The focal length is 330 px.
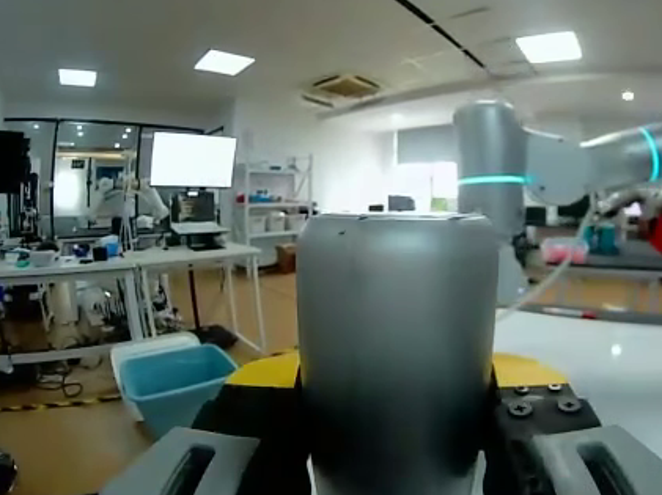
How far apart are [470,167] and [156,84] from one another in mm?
4761

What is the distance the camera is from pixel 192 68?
134.04 inches

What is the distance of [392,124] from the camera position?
5.665m

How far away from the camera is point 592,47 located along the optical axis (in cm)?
207.5

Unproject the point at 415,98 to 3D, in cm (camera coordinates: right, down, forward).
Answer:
(113.5, -209.6, 422.6)

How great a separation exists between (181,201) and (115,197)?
0.873 meters

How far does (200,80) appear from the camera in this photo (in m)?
3.808

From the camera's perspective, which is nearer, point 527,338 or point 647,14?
point 527,338

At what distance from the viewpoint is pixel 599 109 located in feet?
10.946

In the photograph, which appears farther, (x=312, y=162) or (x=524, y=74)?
(x=312, y=162)

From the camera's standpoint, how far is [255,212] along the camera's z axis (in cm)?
484.7

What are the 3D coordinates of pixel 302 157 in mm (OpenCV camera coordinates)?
(-503, -1475, 5433)

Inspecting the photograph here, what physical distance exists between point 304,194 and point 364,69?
243.8cm

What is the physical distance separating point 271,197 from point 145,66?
2592mm

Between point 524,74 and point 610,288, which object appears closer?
point 610,288

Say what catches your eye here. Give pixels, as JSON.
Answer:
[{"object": "probe", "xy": [395, 341]}]

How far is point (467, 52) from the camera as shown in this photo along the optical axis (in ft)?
9.221

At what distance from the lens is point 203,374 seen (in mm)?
1545
